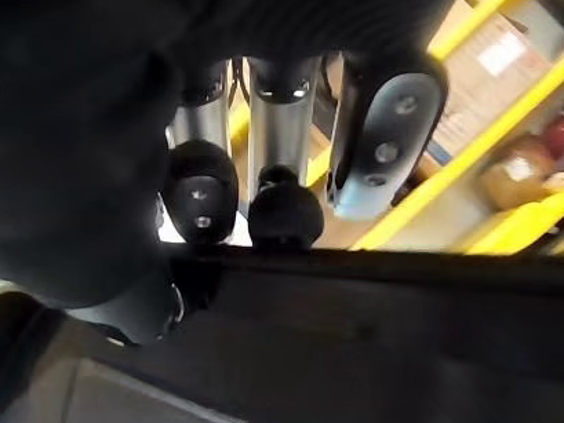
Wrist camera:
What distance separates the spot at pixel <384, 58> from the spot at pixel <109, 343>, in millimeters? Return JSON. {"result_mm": 108}
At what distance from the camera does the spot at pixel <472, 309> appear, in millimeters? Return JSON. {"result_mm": 83}
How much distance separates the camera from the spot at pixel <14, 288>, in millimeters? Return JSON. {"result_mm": 136}
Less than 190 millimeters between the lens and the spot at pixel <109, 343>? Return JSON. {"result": true}
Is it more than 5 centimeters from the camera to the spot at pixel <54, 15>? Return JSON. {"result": false}
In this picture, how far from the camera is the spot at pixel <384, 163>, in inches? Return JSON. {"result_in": 4.0}
